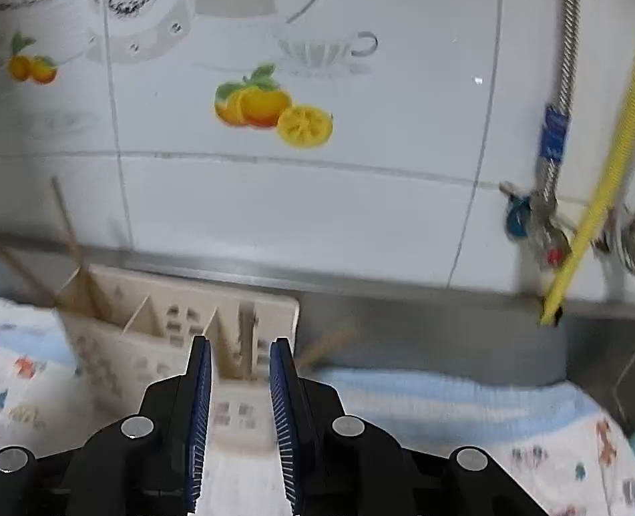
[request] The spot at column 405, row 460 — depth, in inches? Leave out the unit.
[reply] 2.9
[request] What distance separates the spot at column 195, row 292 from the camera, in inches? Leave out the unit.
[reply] 12.7
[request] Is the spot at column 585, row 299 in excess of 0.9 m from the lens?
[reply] Nope.
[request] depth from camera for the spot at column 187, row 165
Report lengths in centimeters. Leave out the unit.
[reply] 35.5
